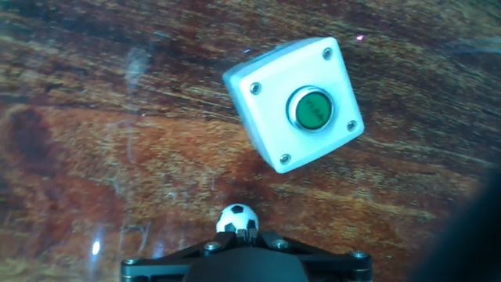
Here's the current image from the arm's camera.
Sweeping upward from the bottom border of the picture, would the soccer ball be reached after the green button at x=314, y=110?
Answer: No.
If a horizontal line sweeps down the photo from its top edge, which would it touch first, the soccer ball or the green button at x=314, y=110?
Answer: The green button.
